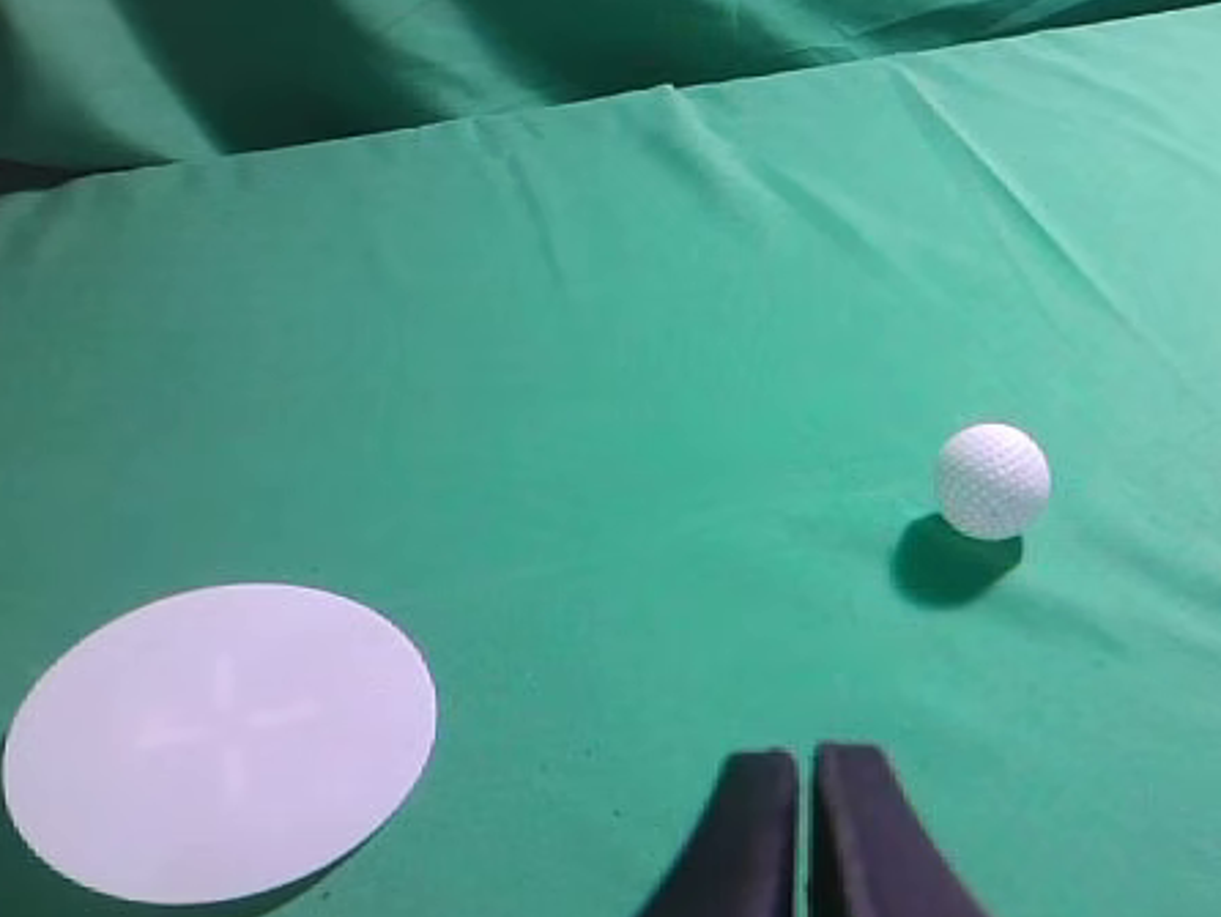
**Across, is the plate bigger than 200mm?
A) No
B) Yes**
A)

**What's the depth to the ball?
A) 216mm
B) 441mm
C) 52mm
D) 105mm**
B)

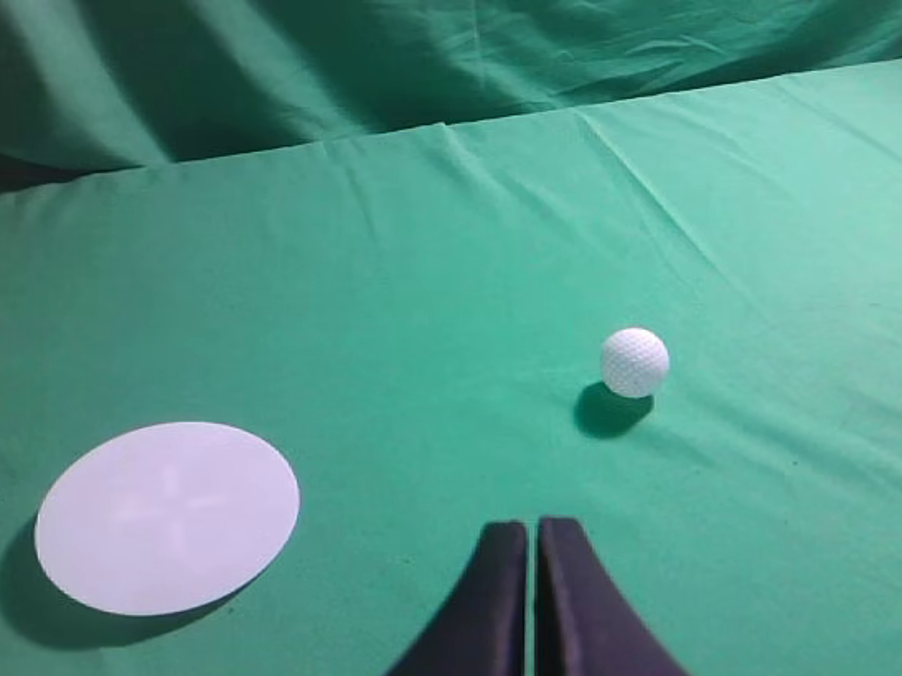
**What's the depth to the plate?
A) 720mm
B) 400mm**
B)

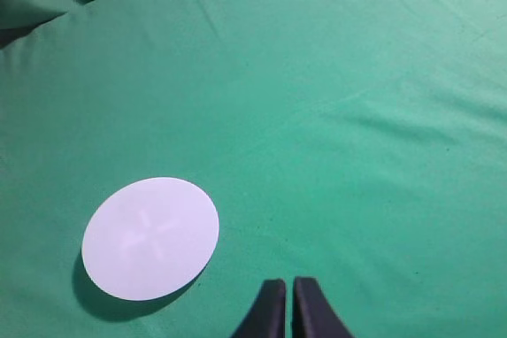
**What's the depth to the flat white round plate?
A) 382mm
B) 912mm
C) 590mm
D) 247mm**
A)

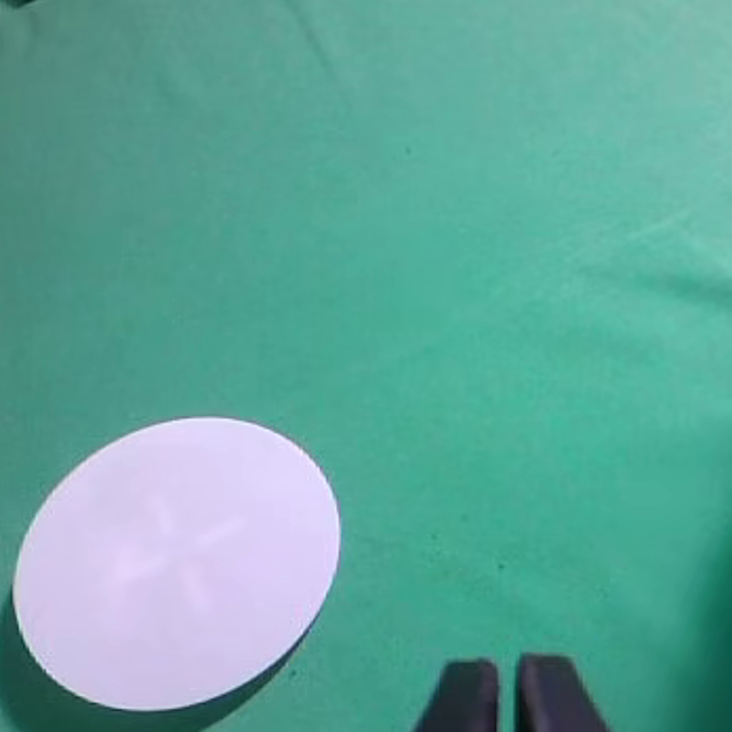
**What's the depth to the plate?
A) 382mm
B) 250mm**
A)

